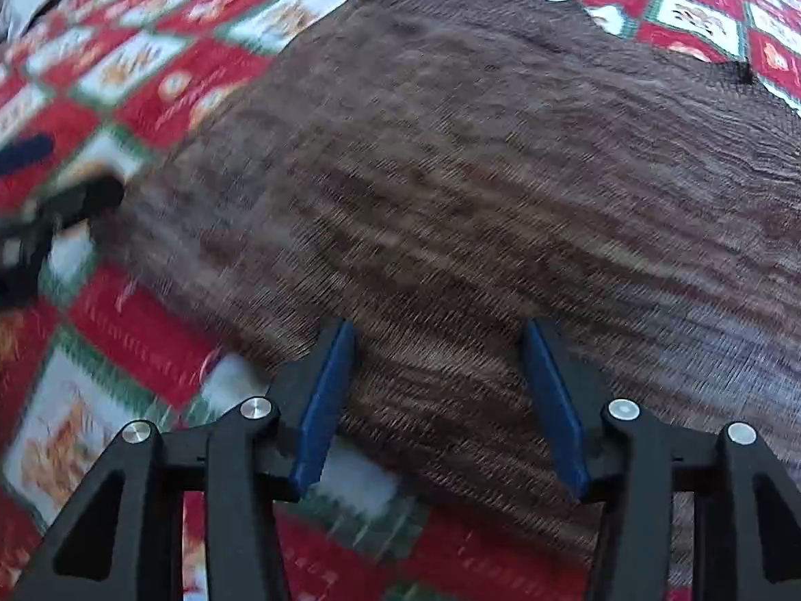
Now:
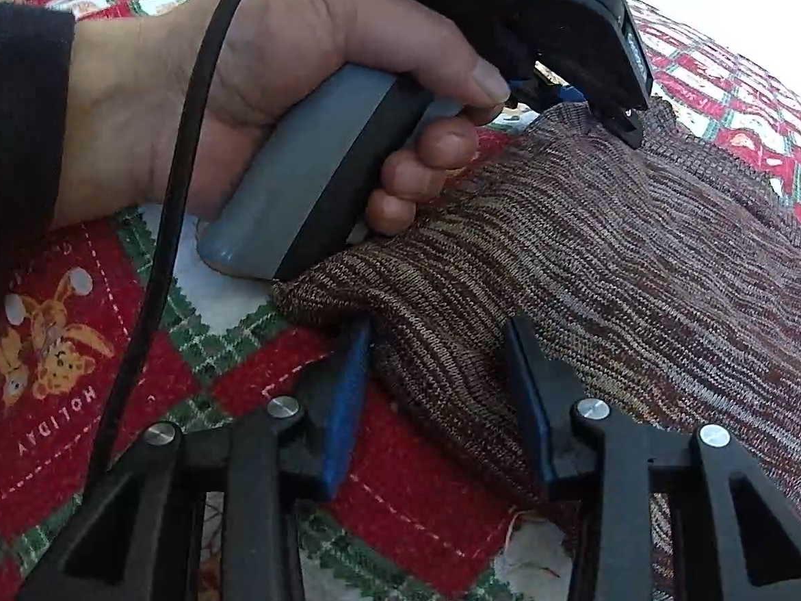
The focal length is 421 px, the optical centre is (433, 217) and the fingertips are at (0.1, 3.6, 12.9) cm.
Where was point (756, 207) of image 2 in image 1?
[538, 37]
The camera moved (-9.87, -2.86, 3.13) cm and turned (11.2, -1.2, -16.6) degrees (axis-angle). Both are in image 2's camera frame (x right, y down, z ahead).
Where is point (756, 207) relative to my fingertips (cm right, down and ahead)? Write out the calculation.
Match in image 1: (538, 37)
Lens distortion: too large to triangulate
Depth ≈ 18.3 cm
Right of the camera ≈ 18.0 cm
Down from the camera ≈ -0.6 cm
From the fingertips = (right, down, depth) − fingertips = (18.0, -0.6, 18.3) − (0.1, 3.6, 12.9) = (17.9, -4.2, 5.4) cm
Would the fingertips close on that exact spot? no
